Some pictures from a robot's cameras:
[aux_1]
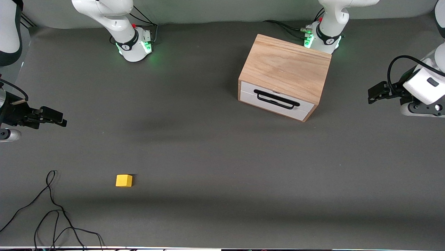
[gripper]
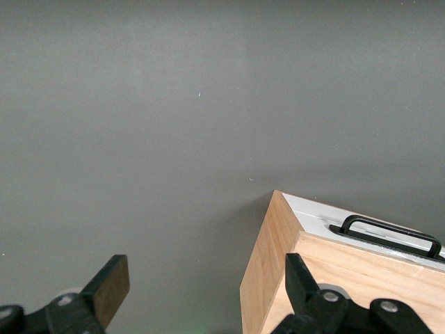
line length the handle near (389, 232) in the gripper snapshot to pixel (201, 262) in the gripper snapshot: 39cm
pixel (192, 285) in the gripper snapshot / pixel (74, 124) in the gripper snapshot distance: 44cm
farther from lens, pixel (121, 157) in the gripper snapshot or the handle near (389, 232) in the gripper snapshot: Pixel (121, 157) in the gripper snapshot
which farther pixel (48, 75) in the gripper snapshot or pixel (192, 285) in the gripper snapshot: Pixel (192, 285) in the gripper snapshot
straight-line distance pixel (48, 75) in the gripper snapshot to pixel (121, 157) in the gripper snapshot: 21cm
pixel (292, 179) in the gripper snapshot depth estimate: 58cm
